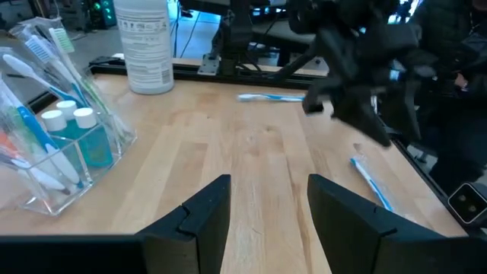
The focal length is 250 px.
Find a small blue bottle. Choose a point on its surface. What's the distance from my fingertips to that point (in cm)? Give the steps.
Where the fingertips would meet: pixel (268, 182), depth ≈ 11.0 cm
Small blue bottle: pixel (93, 141), depth ≈ 33.4 cm
Ahead = object depth - fingertip depth = 33.4 - 11.0 = 22.4 cm
Right of the fingertips ≈ -21.7 cm
Down from the fingertips ≈ -1.7 cm
Total distance = √(ahead² + right² + down²) = √(22.4² + (-21.7)² + (-1.7)²) = 31.2 cm
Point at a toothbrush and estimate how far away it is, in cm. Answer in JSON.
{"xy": [19, 65], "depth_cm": 30.3}
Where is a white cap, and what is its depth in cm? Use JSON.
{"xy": [53, 118], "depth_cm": 30.9}
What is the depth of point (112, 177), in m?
0.362
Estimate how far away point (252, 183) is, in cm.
37.4
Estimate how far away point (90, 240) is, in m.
0.035
